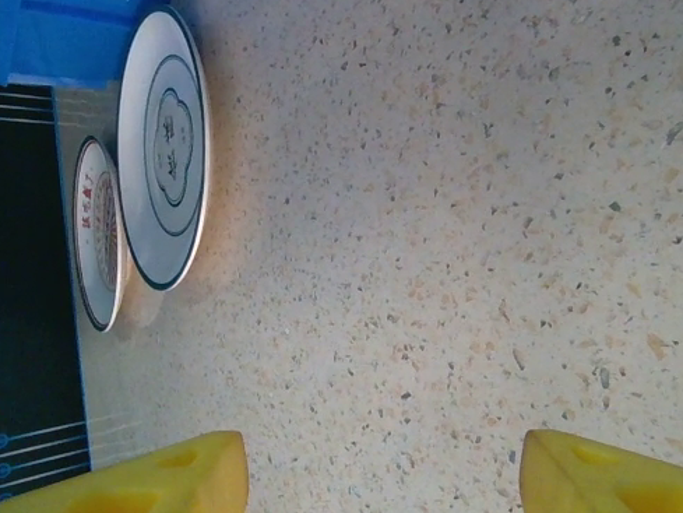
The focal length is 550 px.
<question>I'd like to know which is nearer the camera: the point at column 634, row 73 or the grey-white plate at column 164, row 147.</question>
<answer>The point at column 634, row 73.</answer>
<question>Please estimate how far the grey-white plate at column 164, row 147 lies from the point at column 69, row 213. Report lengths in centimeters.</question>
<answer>41.7 centimeters.</answer>
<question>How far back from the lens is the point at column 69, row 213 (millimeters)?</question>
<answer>728 millimeters.</answer>
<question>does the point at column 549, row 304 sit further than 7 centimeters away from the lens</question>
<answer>Yep.</answer>
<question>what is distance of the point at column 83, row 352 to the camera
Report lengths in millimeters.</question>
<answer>693 millimeters.</answer>
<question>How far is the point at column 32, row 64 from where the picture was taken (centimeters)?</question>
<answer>41.1 centimeters.</answer>
